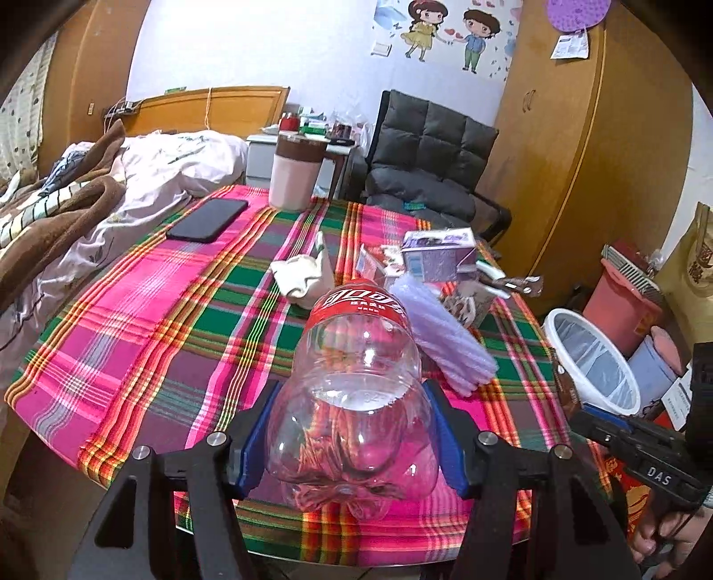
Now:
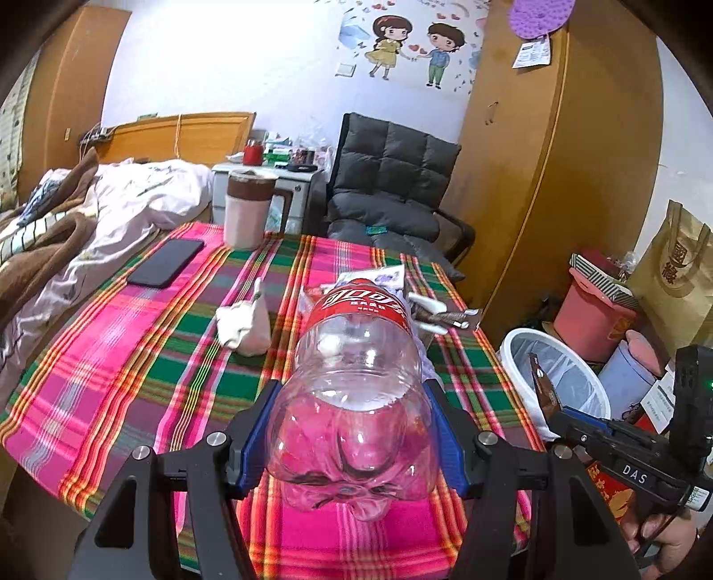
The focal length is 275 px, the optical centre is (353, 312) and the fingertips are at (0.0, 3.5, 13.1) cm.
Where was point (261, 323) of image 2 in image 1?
[328, 274]
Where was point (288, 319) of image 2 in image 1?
[346, 277]
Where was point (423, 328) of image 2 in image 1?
[487, 291]
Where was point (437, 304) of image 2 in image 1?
[496, 271]
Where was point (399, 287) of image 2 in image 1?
[470, 246]
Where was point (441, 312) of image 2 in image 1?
[502, 277]
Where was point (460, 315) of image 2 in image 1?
[522, 281]
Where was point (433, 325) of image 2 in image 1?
[496, 288]
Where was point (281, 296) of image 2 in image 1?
[336, 256]
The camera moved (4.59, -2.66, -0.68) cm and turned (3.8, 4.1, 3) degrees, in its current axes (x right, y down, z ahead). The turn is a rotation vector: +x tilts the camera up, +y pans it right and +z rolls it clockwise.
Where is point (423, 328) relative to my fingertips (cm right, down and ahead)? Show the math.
In image 1: (487, 291)
Lens distortion: too large to triangulate
Estimated depth ~ 26.7 cm
Right of the camera = (x - centre x) * depth / focal length = (423 - 353) * 26.7 / 275 = 6.8 cm
Down from the camera = (y - centre y) * depth / focal length = (328 - 312) * 26.7 / 275 = 1.6 cm
Offset = (right, down, depth) - fingertips = (6.8, 1.6, 26.7) - (0.0, 3.5, 13.1) = (6.8, -1.9, 13.6) cm
Is that point where the fingertips would close? no
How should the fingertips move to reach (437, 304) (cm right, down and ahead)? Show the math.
In image 1: (496, 271)
Lens distortion: too large to triangulate
Estimated depth ~ 30.9 cm
Right of the camera ~ 9.8 cm
Down from the camera ~ -0.9 cm
Offset = (right, down, depth) - fingertips = (9.8, -0.9, 30.9) - (0.0, 3.5, 13.1) = (9.8, -4.4, 17.8) cm
Is that point where the fingertips would close? no
